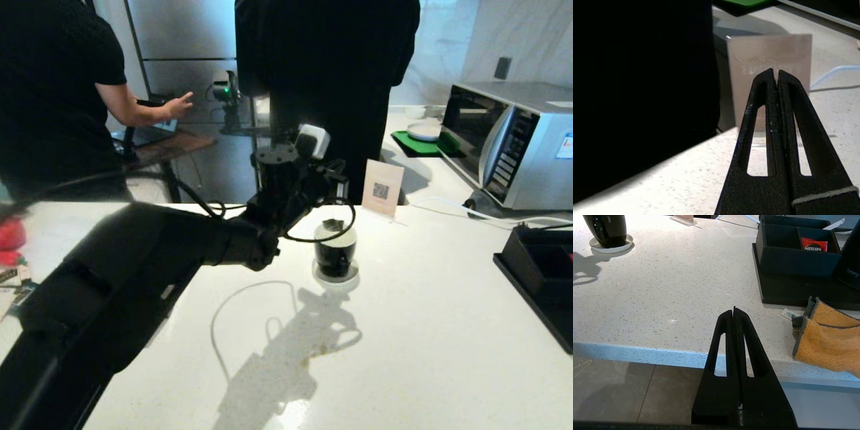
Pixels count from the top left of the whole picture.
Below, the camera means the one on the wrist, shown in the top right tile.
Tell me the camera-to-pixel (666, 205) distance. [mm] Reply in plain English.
Looking through the camera, pixel (666, 205) is about 370 millimeters away.

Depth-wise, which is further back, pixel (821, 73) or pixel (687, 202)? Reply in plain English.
In this photo, of pixel (821, 73) and pixel (687, 202), the more distant one is pixel (821, 73).

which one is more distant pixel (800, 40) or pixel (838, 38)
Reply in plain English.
Checking pixel (800, 40) against pixel (838, 38), the farther from the camera turns out to be pixel (838, 38).

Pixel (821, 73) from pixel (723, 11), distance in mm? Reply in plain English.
Measured in 3D, the distance from pixel (821, 73) to pixel (723, 11) is 447 millimeters.

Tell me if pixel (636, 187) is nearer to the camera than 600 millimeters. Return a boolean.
true

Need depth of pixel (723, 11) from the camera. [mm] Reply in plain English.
The range from the camera to pixel (723, 11) is 899 millimeters.

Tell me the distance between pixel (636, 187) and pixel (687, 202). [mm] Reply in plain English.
The direct distance between pixel (636, 187) and pixel (687, 202) works out to 73 millimeters.

